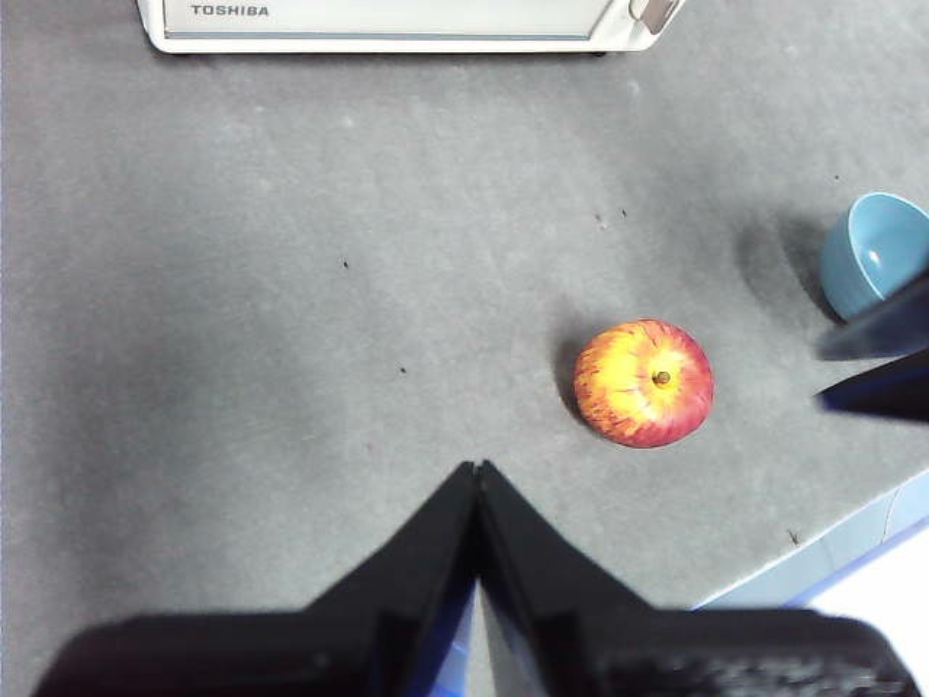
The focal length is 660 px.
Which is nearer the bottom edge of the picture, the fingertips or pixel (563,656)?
pixel (563,656)
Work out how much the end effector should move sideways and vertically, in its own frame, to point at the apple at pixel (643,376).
right by 3.6 in, down by 2.7 in
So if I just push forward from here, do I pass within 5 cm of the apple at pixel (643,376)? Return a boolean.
false
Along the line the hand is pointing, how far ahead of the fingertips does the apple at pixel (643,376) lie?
8.9 in
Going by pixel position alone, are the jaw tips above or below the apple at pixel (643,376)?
below
